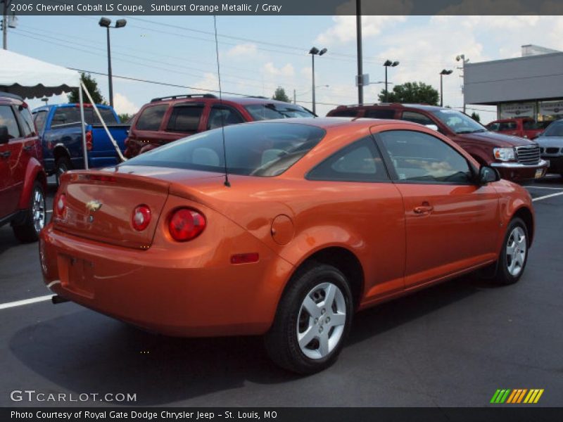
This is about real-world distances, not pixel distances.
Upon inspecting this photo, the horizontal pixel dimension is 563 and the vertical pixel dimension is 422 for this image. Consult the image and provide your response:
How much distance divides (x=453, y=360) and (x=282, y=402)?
4.02 feet

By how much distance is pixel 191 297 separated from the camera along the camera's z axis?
313 cm

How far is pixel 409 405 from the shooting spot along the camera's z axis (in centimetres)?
324

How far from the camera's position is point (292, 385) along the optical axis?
11.5ft

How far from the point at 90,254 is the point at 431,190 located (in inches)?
96.4

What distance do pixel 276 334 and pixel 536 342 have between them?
1.92 meters

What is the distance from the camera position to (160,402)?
3275 mm

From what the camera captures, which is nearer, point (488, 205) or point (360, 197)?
point (360, 197)

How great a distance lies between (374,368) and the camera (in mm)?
3744

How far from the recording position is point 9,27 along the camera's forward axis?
29047 mm

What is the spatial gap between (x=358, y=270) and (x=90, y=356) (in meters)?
1.80

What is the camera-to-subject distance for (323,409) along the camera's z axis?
3197mm

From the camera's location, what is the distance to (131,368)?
12.3 feet

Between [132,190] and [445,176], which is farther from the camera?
[445,176]

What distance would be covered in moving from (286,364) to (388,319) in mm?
1433

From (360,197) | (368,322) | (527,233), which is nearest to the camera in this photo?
(360,197)

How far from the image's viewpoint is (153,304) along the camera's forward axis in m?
3.17

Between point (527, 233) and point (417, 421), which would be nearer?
point (417, 421)

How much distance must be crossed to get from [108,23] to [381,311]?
25.5 metres

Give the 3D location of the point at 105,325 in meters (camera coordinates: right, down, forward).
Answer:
(-1.30, 0.84, 4.55)

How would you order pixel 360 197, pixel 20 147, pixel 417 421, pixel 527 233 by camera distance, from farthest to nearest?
1. pixel 20 147
2. pixel 527 233
3. pixel 360 197
4. pixel 417 421

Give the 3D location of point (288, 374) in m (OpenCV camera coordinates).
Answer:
(0.04, 0.96, 3.64)

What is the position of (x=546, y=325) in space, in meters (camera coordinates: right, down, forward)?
(1.95, 0.84, 4.55)
